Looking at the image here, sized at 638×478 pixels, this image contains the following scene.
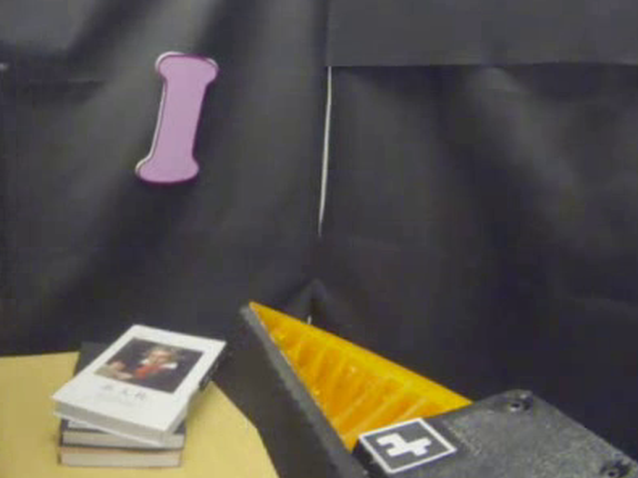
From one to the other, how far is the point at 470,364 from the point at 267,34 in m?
0.901

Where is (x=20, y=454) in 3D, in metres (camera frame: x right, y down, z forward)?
(-0.378, 0.391, 0.615)

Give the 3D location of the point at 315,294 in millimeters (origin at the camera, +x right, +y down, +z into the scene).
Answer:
(-1, 161, 1341)

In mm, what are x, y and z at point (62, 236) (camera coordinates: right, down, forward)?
(-499, 7, 929)

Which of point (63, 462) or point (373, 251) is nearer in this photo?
point (63, 462)

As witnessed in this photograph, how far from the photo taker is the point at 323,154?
3.988 feet

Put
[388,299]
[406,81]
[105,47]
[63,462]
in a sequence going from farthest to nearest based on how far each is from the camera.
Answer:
[388,299], [406,81], [105,47], [63,462]

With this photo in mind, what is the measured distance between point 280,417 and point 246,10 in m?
1.092

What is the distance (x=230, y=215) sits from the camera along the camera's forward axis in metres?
1.138

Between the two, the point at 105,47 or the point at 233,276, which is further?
the point at 233,276

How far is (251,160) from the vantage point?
3.688ft

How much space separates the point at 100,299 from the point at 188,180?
1.137 ft

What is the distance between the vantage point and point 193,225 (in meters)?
1.096

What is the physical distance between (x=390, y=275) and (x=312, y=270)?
24.6cm

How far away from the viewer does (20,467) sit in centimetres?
59.0

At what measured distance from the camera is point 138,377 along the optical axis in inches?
27.94

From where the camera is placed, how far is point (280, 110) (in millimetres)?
1115

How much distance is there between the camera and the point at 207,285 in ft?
3.839

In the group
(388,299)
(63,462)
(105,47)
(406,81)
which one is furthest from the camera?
(388,299)

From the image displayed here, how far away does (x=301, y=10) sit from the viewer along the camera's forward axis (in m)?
1.063

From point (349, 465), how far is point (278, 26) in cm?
112.2

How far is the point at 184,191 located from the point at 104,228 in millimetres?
193

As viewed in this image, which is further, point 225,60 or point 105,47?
point 225,60
